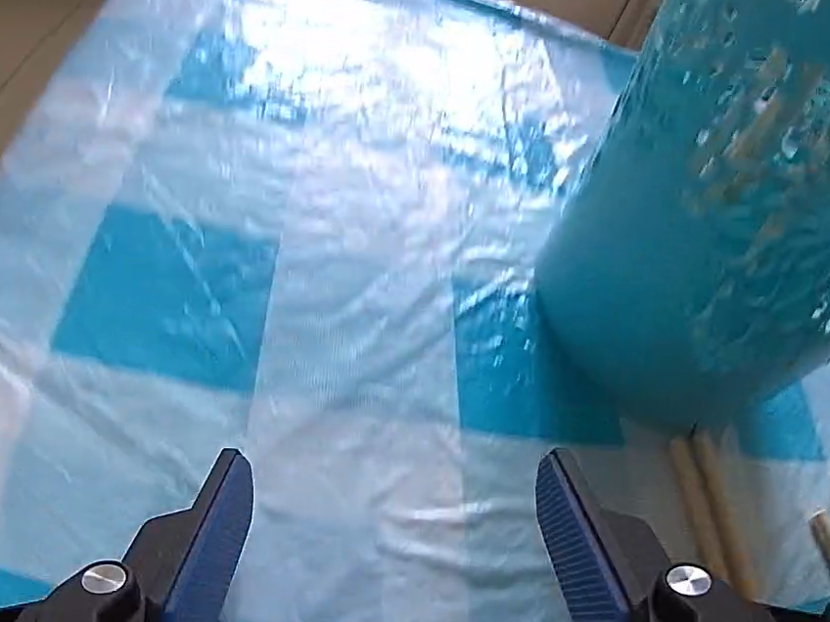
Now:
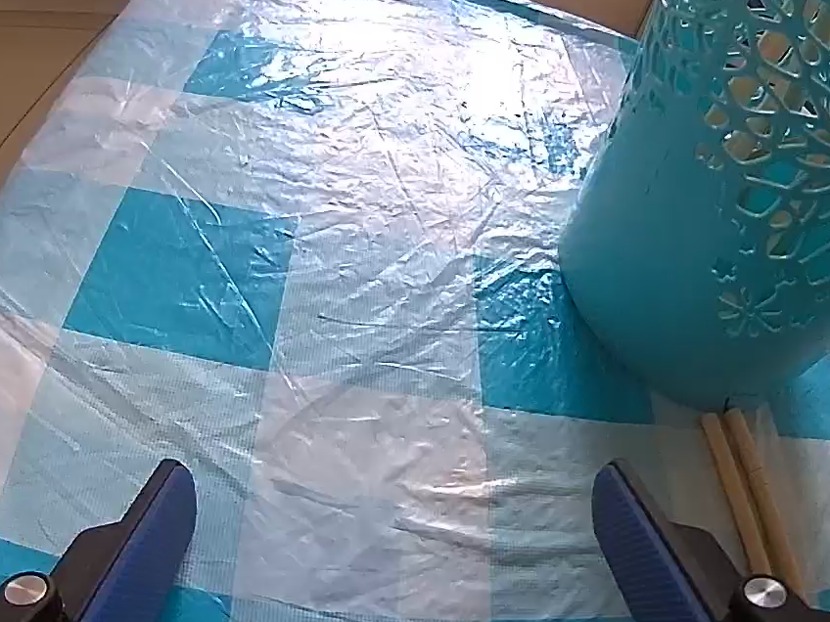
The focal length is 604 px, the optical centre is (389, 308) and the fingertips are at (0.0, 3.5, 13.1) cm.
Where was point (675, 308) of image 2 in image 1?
[650, 338]
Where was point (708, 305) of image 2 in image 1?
[681, 339]
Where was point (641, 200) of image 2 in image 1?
[621, 234]
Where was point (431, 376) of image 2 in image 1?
[410, 400]
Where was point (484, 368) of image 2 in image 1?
[461, 392]
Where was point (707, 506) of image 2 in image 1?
[670, 526]
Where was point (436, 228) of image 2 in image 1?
[416, 247]
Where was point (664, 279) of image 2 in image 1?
[639, 310]
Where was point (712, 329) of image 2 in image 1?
[684, 361]
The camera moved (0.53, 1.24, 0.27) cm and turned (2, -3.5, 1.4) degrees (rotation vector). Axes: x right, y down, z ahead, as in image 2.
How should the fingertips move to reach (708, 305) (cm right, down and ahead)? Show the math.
Match in image 1: (681, 339)
Lens distortion: large, but it mostly cancels out here
With the camera's turn undone = (681, 339) rotated by (-2, 3.5, -1.4) degrees = (730, 354)
Parallax in y = 354 - 305 = 49 px
Pixels from centre = 354 - 308 = 46 px
Depth = (focal length * move down - pixels from centre * move ahead) / parallax = (604 * 1.24 - 46 * 0.27) / 49 = (748.96 - 12.42) / 49 = 736.54 / 49 = 15.0 cm
Right of the camera ~ 8.8 cm
Down from the camera ~ -0.1 cm
Offset = (right, down, depth) - fingertips = (8.8, -0.1, 15.0) - (0.0, 3.5, 13.1) = (8.8, -3.6, 1.9) cm
Between the fingers? no
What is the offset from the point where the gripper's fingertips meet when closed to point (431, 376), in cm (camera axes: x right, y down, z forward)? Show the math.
Match in image 1: (410, 400)
Lens distortion: small
With the camera's turn undone = (410, 400) rotated by (-2, 3.5, -1.4) degrees = (450, 421)
Parallax in y = 421 - 376 = 45 px
Pixels from centre = 421 - 308 = 113 px
Depth = (focal length * move down - pixels from centre * move ahead) / parallax = (604 * 1.24 - 113 * 0.27) / 45 = (748.96 - 30.51) / 45 = 718.45 / 45 = 16.0 cm
Right of the camera = (x - centre x) * depth / focal length = (431 - 389) * 16.0 / 604 = 1.1 cm
Down from the camera = (y - centre y) * depth / focal length = (376 - 308) * 16.0 / 604 = 1.8 cm
Offset = (right, down, depth) - fingertips = (1.1, 1.8, 16.0) - (0.0, 3.5, 13.1) = (1.1, -1.7, 2.9) cm
Between the fingers? no
